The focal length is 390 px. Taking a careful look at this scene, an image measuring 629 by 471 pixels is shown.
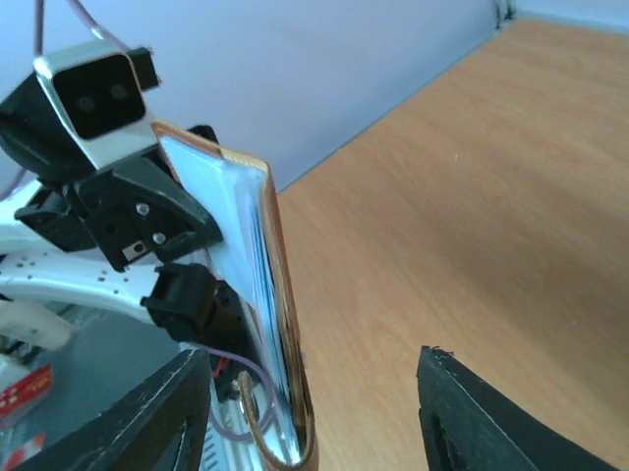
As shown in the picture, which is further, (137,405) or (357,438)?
(357,438)

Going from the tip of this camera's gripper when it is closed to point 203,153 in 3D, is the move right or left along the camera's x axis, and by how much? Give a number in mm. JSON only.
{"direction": "left", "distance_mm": 45}

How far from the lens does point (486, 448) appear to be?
6.0 cm

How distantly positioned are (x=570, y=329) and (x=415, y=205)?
25.5 centimetres

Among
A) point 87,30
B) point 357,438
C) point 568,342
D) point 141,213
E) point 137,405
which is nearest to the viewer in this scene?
point 137,405

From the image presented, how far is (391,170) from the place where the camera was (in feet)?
2.09

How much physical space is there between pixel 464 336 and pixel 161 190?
35.4 cm

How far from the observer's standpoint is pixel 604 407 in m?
0.33

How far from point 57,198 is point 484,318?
436 mm

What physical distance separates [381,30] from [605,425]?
67.8 centimetres

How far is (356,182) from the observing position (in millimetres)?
661

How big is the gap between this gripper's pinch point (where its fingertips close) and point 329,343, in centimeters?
41.3

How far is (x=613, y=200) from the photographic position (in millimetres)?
431

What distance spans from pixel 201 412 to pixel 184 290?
408 mm

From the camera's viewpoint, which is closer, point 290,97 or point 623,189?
point 623,189

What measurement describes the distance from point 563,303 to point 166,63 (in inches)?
25.25

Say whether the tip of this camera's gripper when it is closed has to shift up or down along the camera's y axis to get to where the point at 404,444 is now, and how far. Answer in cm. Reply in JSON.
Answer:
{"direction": "down", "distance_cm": 17.7}

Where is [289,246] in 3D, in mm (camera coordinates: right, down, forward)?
(-37, 23, 640)

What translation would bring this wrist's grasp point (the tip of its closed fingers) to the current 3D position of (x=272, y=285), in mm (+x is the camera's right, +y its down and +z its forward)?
(-15, -15, 47)

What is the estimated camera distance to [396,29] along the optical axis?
725 mm

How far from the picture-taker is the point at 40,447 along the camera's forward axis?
2.037 ft

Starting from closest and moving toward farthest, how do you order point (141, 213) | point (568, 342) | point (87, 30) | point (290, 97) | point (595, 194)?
point (141, 213), point (568, 342), point (595, 194), point (87, 30), point (290, 97)

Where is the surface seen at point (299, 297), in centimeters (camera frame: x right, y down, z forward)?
(-1.8, 9.5, 56.4)

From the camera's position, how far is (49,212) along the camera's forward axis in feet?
1.07

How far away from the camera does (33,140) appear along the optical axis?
24.7 cm

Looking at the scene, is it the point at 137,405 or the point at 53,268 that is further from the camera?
the point at 53,268

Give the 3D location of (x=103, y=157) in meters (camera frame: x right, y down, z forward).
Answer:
(-0.120, -0.043, 0.221)
